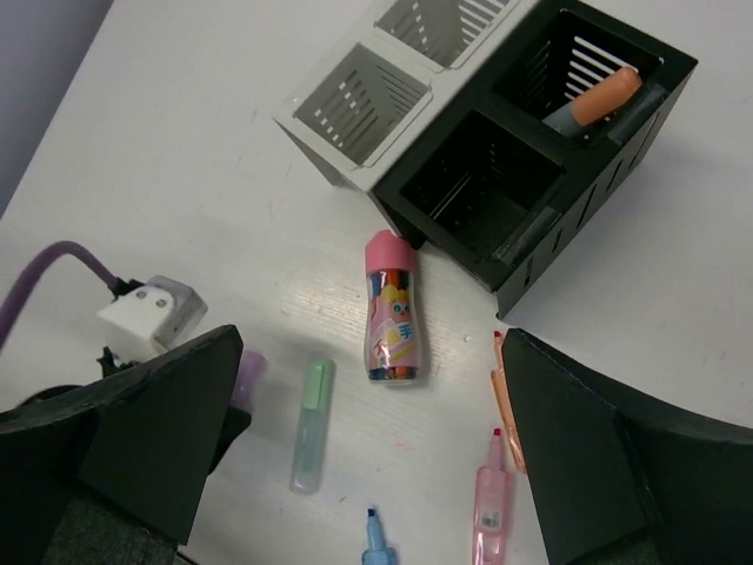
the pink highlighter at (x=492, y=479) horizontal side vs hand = right
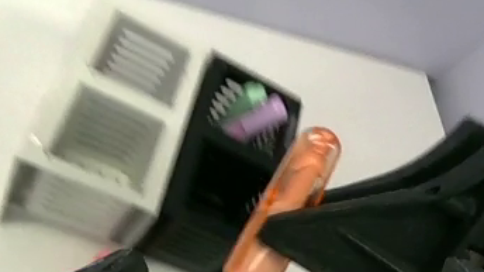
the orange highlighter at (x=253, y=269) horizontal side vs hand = left
